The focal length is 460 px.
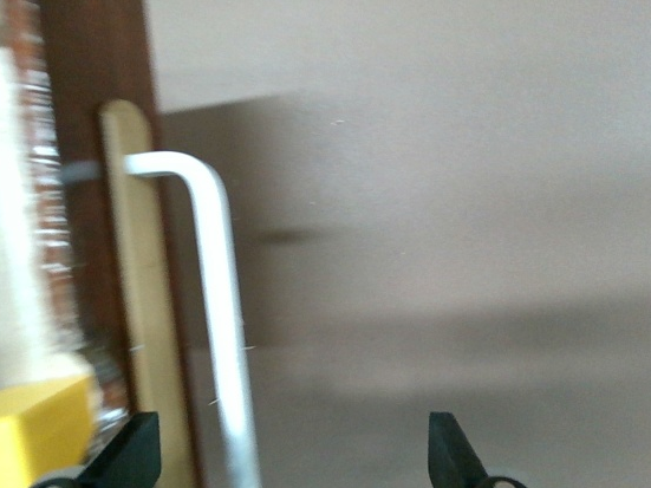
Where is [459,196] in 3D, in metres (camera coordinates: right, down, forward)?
(0.085, -0.030, 0.294)

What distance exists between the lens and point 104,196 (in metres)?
0.159

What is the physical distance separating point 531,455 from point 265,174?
10.14 inches

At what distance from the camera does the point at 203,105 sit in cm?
31.1

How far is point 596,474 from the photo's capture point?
0.295 m

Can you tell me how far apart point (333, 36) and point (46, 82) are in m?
0.200

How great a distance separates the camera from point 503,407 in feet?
0.983

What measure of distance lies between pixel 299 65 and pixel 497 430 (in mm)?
275

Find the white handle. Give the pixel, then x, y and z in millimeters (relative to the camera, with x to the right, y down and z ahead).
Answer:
(216, 318), at (-42, 29, 175)

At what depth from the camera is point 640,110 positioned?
276 millimetres

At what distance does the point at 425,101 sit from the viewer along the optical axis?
0.292 meters

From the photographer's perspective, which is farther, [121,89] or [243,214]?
[243,214]

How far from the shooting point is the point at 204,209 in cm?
17.0

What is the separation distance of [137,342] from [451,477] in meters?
0.114

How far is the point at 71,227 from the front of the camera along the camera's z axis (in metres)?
0.143

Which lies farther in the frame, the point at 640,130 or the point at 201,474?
the point at 640,130

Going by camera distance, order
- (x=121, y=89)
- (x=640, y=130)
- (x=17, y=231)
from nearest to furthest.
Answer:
(x=121, y=89) → (x=17, y=231) → (x=640, y=130)

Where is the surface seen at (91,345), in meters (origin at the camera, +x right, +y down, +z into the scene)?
(-0.075, 0.033, 0.145)
